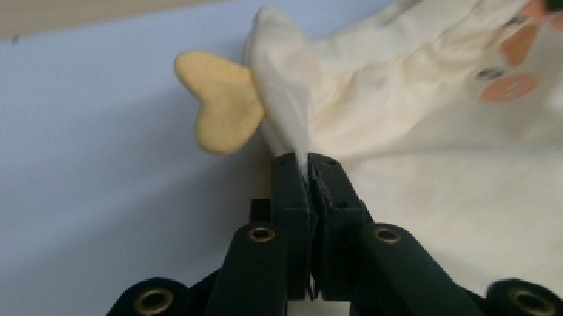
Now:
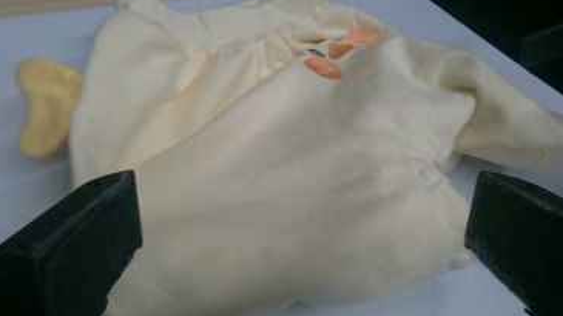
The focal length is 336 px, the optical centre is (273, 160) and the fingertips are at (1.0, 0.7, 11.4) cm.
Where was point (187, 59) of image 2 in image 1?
[322, 84]
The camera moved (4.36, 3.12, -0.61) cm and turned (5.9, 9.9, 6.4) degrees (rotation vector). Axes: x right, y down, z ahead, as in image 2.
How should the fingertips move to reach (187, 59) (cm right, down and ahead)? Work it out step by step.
Same point in image 1: (322, 84)
Lens distortion: small
Corrected for the turn = (322, 84) rotated by (-5.9, -9.9, -6.4) degrees = (257, 119)
Disparity in x = 257 − 187 = 70 px
Pixels from centre = 257 − 273 = -16 px
Depth = (focal length × move right − pixels from centre × move ahead) / disparity = (336 × 4.36 − (-16) × (-0.61)) / 70 = (1464.96 − 9.76) / 70 = 1455.2 / 70 = 20.8 cm
Right of the camera = (x − centre x) × depth / focal length = (187 − 273) × 20.8 / 336 = -5.3 cm
Down from the camera = (y − centre y) × depth / focal length = (59 − 160) × 20.8 / 336 = -6.3 cm
From the fingertips = (right, down, depth) − fingertips = (-5.3, -6.3, 20.8) − (1.0, 0.7, 11.4) = (-6.3, -7.0, 9.4) cm
Is that point where the fingertips would close? no
